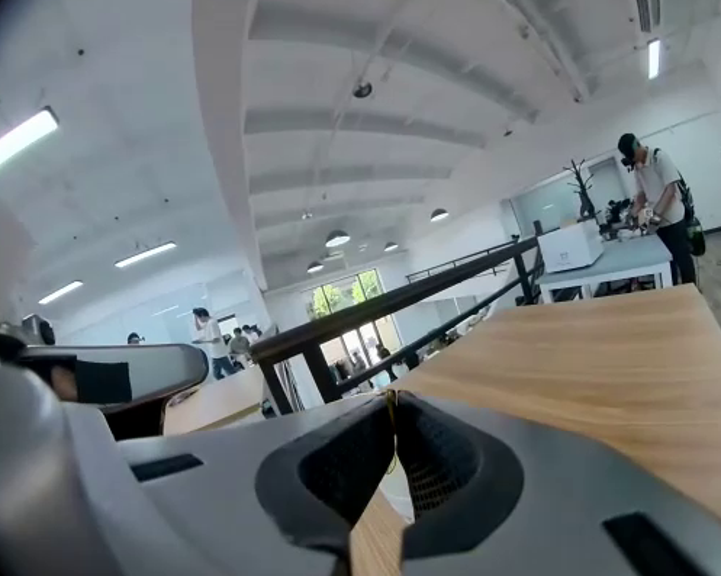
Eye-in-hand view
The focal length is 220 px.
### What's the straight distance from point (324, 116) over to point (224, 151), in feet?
~7.5 ft

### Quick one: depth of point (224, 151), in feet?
About 3.5 ft from the camera.

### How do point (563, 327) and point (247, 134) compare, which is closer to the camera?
Point (563, 327) is closer.

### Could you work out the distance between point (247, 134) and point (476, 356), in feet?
It's about 10.9 ft.

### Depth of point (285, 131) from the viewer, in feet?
Its depth is about 8.3 ft.

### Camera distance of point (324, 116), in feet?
8.7 ft, roughly.

